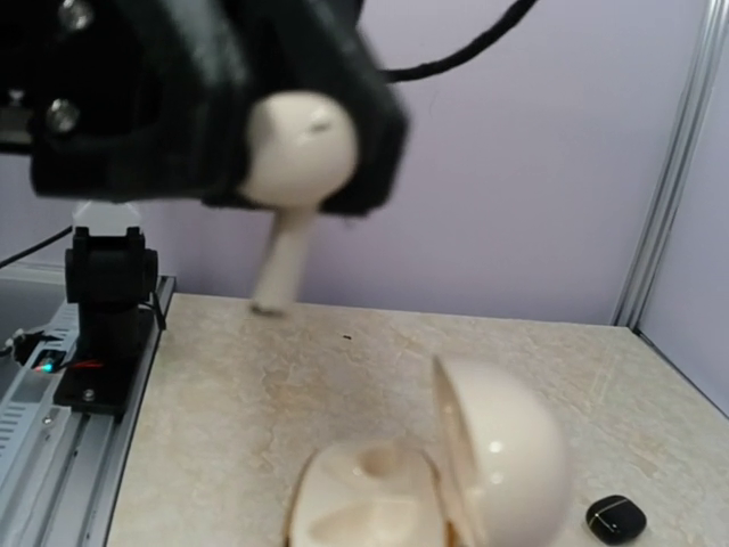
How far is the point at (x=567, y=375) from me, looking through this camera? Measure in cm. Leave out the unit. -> 72.3
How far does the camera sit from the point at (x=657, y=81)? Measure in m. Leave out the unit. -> 0.797
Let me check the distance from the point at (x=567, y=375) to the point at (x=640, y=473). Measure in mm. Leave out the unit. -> 192
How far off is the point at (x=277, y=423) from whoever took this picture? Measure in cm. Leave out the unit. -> 54.2
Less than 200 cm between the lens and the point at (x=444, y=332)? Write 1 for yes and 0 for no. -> 1
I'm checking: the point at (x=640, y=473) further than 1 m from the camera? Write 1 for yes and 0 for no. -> 0
